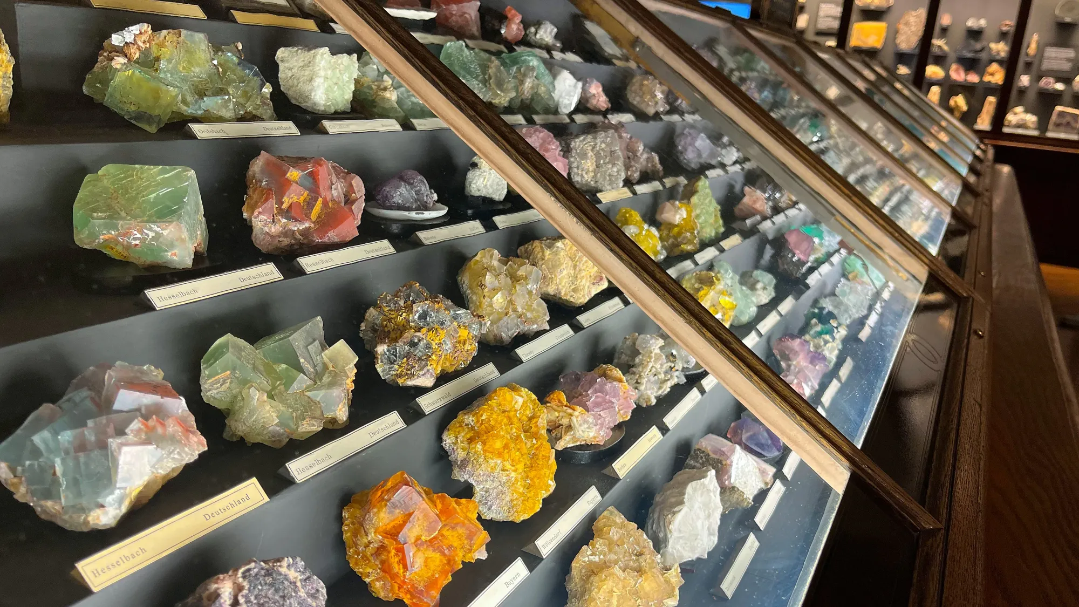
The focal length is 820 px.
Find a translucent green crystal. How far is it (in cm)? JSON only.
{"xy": [141, 214], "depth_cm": 48.2}
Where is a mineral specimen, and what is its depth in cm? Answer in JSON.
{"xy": [175, 79], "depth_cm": 56.2}
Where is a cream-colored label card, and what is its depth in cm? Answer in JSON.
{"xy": [169, 534], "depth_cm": 40.2}
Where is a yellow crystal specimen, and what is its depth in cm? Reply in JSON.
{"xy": [503, 452], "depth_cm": 54.0}
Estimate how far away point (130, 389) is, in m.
0.415
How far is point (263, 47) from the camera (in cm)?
67.1
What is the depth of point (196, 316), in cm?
49.0
